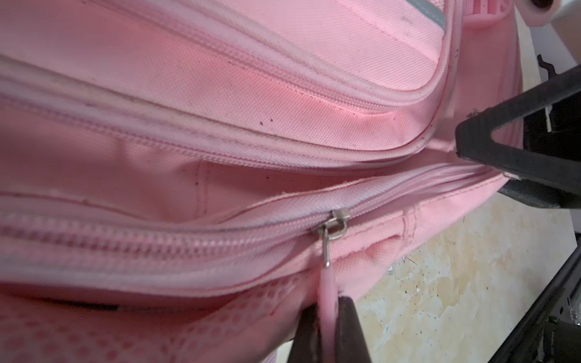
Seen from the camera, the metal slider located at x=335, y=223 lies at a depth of 9.3 centimetres.
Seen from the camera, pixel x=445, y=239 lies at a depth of 25.2 centimetres.
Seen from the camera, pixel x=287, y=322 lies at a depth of 8.6 centimetres.
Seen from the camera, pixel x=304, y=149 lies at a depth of 9.9 centimetres.
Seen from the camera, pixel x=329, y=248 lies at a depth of 9.1 centimetres.
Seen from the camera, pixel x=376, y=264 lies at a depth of 10.2 centimetres.
